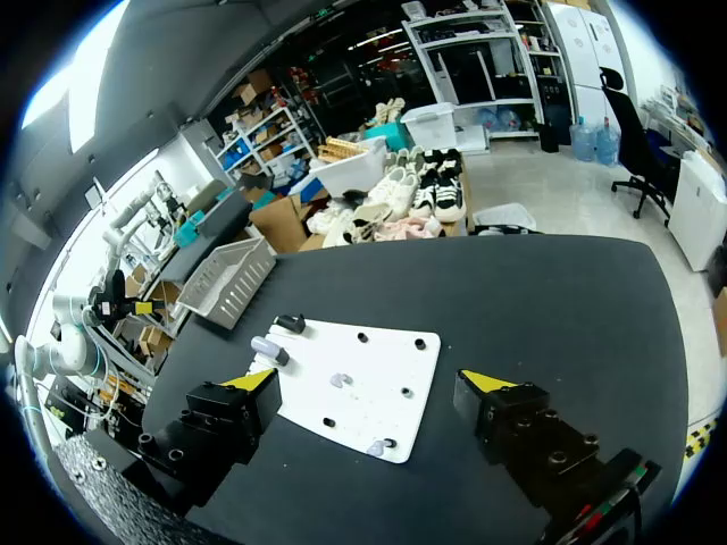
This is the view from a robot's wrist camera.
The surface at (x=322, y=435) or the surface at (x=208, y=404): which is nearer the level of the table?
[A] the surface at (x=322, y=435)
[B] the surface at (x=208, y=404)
A
